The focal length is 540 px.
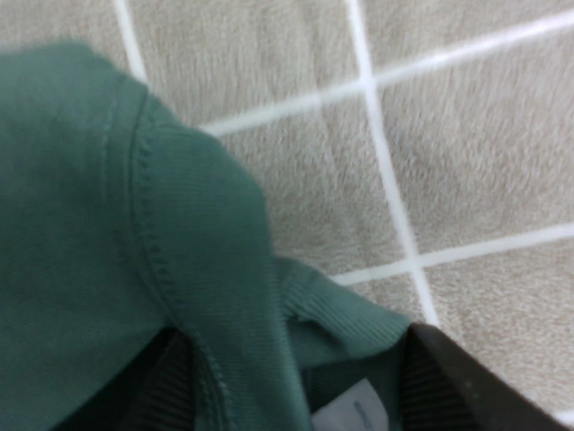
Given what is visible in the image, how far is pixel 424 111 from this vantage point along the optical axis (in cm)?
12.9

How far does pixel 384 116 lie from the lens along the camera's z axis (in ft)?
0.430

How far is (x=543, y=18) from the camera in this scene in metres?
0.124

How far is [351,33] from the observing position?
5.09 inches

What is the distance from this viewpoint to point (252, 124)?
134 mm

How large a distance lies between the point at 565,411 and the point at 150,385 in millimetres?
106

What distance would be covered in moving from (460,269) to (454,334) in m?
0.017

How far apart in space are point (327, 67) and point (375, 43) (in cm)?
1.2

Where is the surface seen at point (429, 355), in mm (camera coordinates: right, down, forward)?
(26, 26, 99)

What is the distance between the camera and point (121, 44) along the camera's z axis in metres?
0.131

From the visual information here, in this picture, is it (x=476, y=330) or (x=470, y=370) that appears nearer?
(x=470, y=370)

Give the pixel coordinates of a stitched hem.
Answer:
[148, 197]

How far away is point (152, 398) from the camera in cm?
8.7

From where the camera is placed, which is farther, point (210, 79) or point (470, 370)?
point (210, 79)

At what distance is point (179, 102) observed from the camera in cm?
13.5

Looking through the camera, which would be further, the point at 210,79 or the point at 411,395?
the point at 210,79

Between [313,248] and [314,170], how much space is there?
0.020 m

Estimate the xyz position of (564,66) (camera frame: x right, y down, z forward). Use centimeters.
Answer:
(6.2, -3.3, 12.4)
